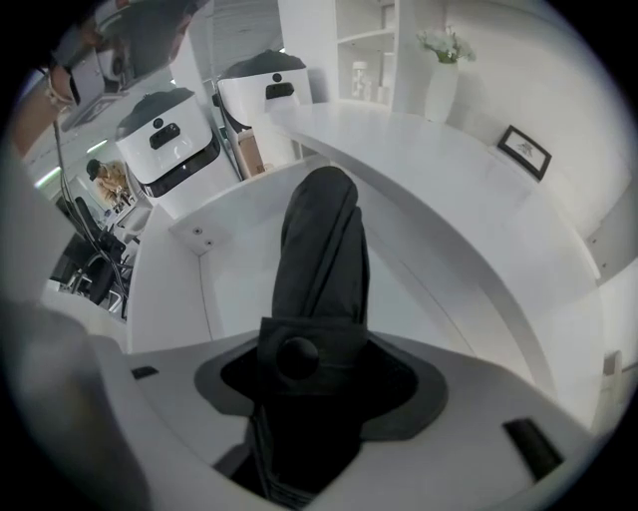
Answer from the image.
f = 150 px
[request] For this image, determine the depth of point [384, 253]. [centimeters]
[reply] 21.0
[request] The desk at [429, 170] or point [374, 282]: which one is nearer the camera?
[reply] desk at [429, 170]
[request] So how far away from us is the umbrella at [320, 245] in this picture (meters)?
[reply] 0.102
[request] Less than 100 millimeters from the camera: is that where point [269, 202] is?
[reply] no
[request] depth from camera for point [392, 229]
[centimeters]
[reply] 18.8
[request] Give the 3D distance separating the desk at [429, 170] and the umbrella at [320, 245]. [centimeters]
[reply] 11.4
